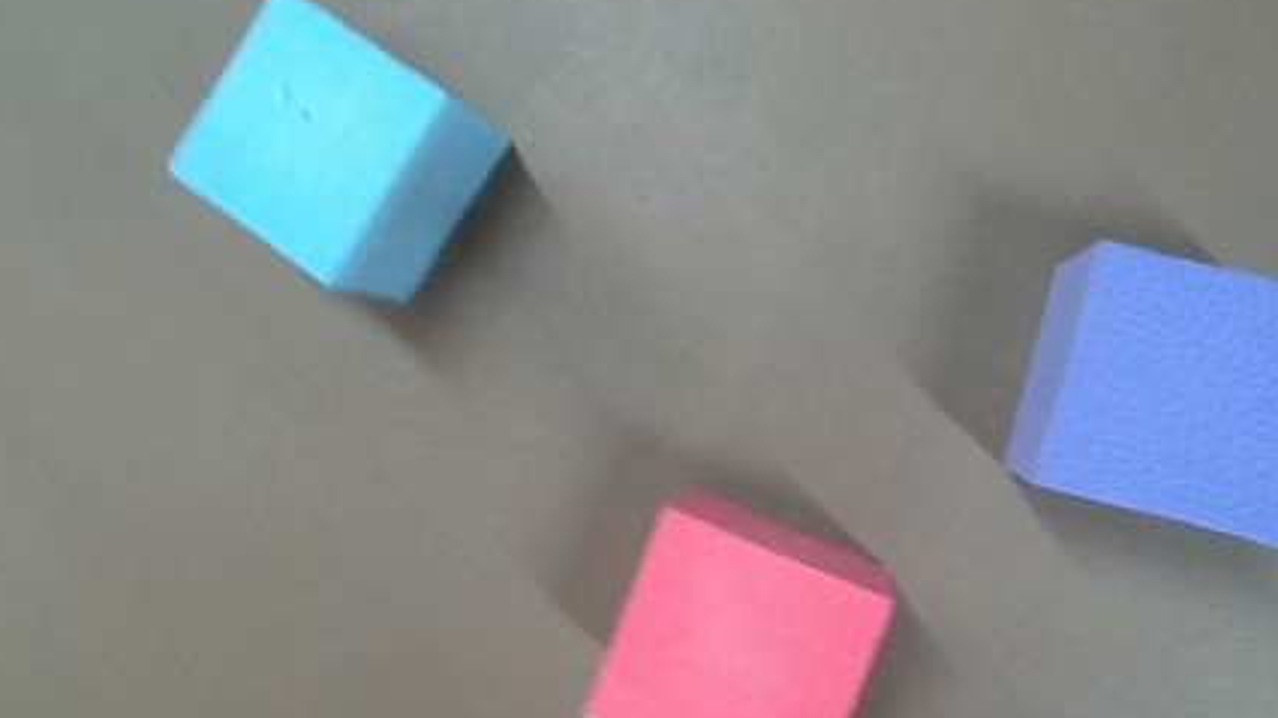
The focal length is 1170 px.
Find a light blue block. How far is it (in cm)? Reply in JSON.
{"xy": [338, 142], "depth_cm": 31.3}
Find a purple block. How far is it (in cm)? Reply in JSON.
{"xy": [1189, 395], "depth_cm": 26.9}
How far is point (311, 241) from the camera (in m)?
0.315
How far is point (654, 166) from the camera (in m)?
0.355
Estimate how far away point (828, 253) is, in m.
0.345
